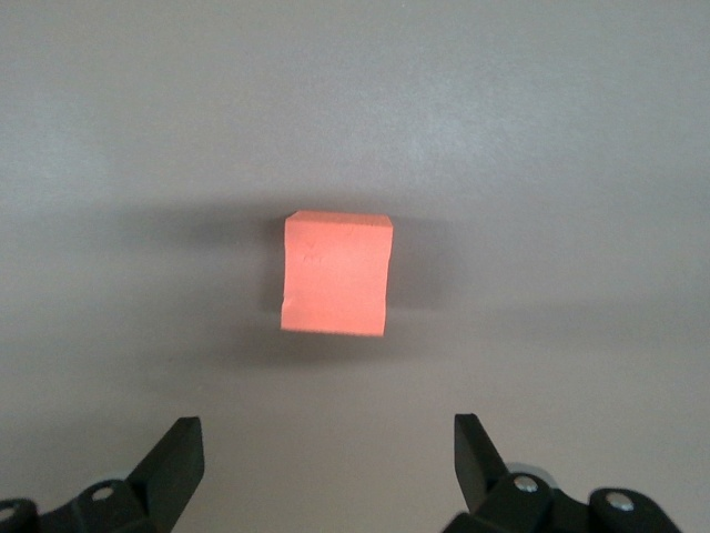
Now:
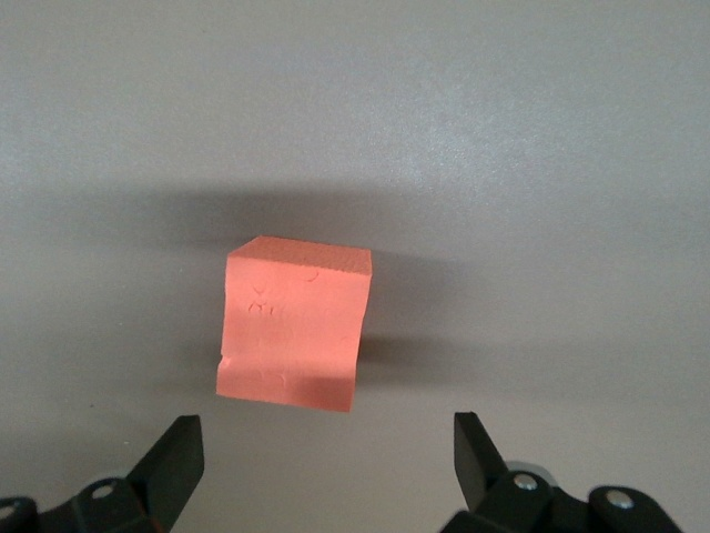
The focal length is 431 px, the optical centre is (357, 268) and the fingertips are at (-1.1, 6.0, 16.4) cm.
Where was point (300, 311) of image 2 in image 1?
[341, 259]
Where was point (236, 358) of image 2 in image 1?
[295, 298]
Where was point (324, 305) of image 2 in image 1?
[359, 253]
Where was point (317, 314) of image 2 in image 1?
[355, 260]
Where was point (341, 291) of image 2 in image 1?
[371, 241]
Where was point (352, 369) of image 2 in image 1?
[382, 300]
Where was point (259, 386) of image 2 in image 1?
[313, 319]
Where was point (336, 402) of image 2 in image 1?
[373, 328]
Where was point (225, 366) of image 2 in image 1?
[287, 305]
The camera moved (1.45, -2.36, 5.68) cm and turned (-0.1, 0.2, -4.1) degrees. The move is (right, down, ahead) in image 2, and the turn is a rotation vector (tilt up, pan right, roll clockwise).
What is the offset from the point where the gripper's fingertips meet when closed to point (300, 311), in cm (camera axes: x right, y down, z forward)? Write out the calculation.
Same point in image 1: (341, 259)
Lens distortion: small
Corrected for the turn = (341, 259) rotated by (0.1, -0.2, 4.1) degrees = (340, 257)
Shift in y = 257 − 311 = -54 px
Pixels from centre = 257 − 268 = -11 px
Depth = (focal length × move down − pixels from centre × move ahead) / shift = (431 × (-2.36) − (-11) × 5.68) / (-54) = (-1017.16 − (-62.48)) / (-54) = -954.68 / (-54) = 17.7 cm
Right of the camera = (x − centre x) × depth / focal length = (300 − 357) × 17.7 / 431 = -2.3 cm
Down from the camera = (y − centre y) × depth / focal length = (311 − 268) × 17.7 / 431 = 1.8 cm
Offset = (right, down, depth) − fingertips = (-2.3, 1.8, 17.7) − (-1.1, 6.0, 16.4) = (-1.2, -4.2, 1.3) cm
Between the fingers? no
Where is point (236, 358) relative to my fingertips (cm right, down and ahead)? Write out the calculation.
Same point in image 1: (295, 298)
Lens distortion: small
Corrected for the turn = (295, 298) rotated by (0.1, -0.2, 4.1) degrees = (292, 293)
Shift in y = 293 − 358 = -65 px
Pixels from centre = 293 − 268 = 25 px
Depth = (focal length × move down − pixels from centre × move ahead) / shift = (431 × (-2.36) − 25 × 5.68) / (-65) = (-1017.16 − 142) / (-65) = -1159.16 / (-65) = 17.8 cm
Right of the camera = (x − centre x) × depth / focal length = (236 − 357) × 17.8 / 431 = -5.0 cm
Down from the camera = (y − centre y) × depth / focal length = (358 − 268) × 17.8 / 431 = 3.7 cm
Offset = (right, down, depth) − fingertips = (-5.0, 3.7, 17.8) − (-1.1, 6.0, 16.4) = (-3.9, -2.3, 1.4) cm
Between the fingers? no
